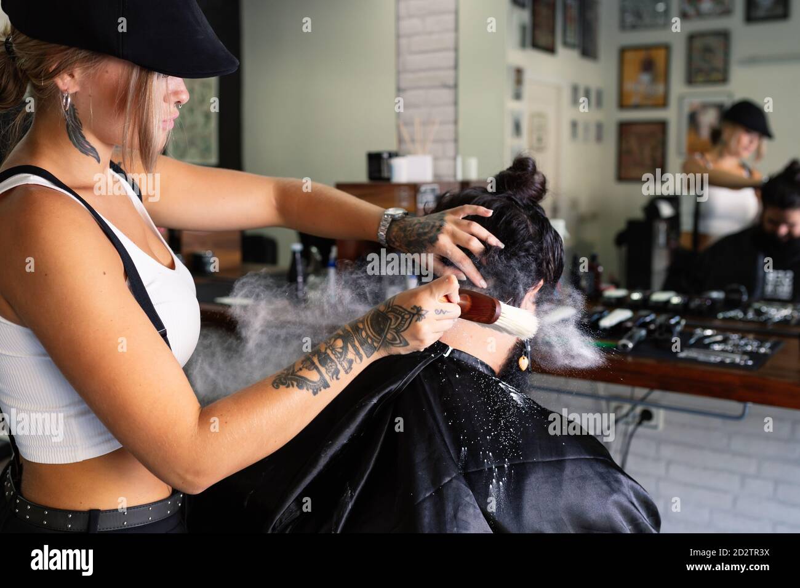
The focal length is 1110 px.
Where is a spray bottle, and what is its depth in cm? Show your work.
Pixel: (299, 271)
Edges: (296, 243), (301, 302)
Size in the image = sqrt((301 - 296)^2 + (302 - 243)^2) = 59 px
True size: about 17.0 cm
Distance from the camera = focal length * true size / size in the image = 1110 * 17.0 / 59 = 319.8 cm
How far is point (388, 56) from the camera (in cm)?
419.5
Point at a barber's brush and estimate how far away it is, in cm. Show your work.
Pixel: (496, 314)
Edges: (458, 299), (536, 329)
Size in the image = sqrt((536 - 458)^2 + (329 - 299)^2) = 84 px
True size: about 10.8 cm
Distance from the camera = focal length * true size / size in the image = 1110 * 10.8 / 84 = 142.7 cm
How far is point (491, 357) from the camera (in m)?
1.726
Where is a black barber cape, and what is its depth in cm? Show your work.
Pixel: (431, 463)
Edges: (191, 498), (613, 460)
Size in the image = sqrt((613 - 191)^2 + (498 - 460)^2) = 424 px
True size: about 62.6 cm
Distance from the camera = focal length * true size / size in the image = 1110 * 62.6 / 424 = 163.9 cm
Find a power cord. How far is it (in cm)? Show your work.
Pixel: (631, 437)
Edges: (621, 466), (647, 408)
Size in the image = sqrt((647 - 621)^2 + (466 - 408)^2) = 64 px
True size: about 16.4 cm
Distance from the camera = focal length * true size / size in the image = 1110 * 16.4 / 64 = 284.4 cm
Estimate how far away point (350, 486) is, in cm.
161.1
